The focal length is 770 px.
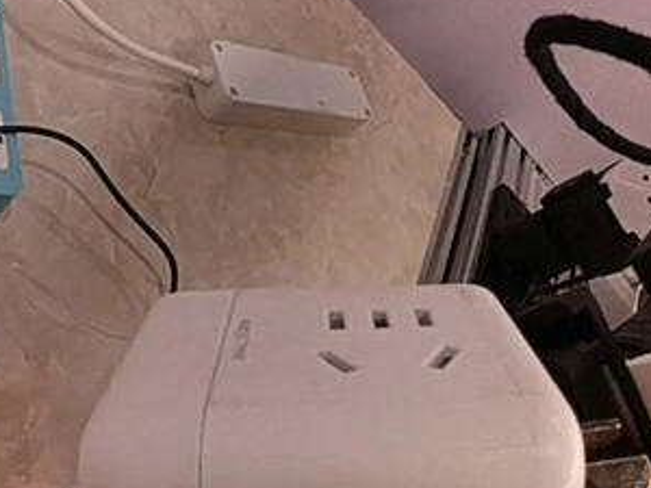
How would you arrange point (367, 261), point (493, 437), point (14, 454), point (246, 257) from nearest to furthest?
point (493, 437)
point (14, 454)
point (246, 257)
point (367, 261)

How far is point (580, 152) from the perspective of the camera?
85.8 centimetres

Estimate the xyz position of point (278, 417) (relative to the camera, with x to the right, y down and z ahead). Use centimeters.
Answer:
(-0.5, 1.9, 8.1)

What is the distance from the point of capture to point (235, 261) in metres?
0.48

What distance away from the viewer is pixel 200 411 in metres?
0.08

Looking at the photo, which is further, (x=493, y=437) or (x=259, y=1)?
(x=259, y=1)

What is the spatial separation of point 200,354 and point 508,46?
780mm

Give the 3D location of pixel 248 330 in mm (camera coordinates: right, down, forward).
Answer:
(-10, 11, 99)

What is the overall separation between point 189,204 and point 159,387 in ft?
1.29

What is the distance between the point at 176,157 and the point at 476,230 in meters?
0.34

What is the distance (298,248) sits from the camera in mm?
528

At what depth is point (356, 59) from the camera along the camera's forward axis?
2.301ft

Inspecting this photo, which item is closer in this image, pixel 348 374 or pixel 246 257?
pixel 348 374

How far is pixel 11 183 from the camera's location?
0.35 metres

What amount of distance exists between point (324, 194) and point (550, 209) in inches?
8.76

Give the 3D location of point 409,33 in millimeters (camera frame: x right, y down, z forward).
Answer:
(94, -234, 832)

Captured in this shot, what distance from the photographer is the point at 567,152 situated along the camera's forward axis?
0.86 m

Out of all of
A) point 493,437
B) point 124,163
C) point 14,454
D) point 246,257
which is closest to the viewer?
point 493,437

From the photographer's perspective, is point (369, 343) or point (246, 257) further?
point (246, 257)

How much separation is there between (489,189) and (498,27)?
0.592 ft

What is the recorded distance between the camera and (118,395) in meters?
0.09

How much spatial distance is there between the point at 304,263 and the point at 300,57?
17.0 cm

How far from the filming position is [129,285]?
1.359 feet
